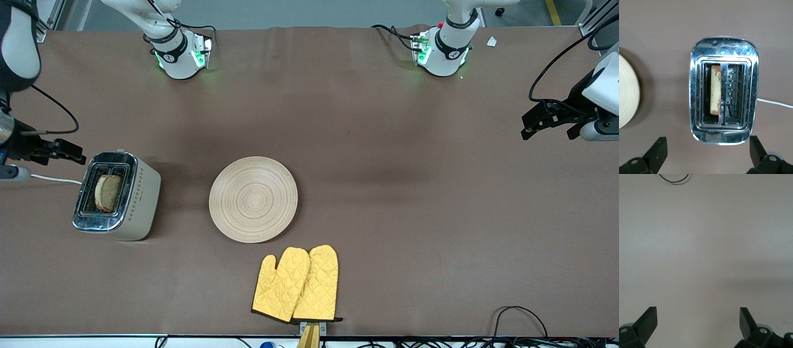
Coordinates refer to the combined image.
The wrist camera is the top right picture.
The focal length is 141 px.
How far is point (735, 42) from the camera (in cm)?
29.5
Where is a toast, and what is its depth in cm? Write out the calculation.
Position in the image: (715, 89)
Endpoints: (715, 115), (716, 65)
Span in the image = sqrt((716 - 715)^2 + (115 - 65)^2) = 50 px
Physical span: about 10.3 cm
Depth = focal length * physical span / span in the image = 141 * 10.3 / 50 = 29.0 cm
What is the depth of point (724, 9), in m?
0.449
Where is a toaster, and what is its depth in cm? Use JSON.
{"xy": [753, 90], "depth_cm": 31.4}
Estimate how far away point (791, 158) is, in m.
0.535
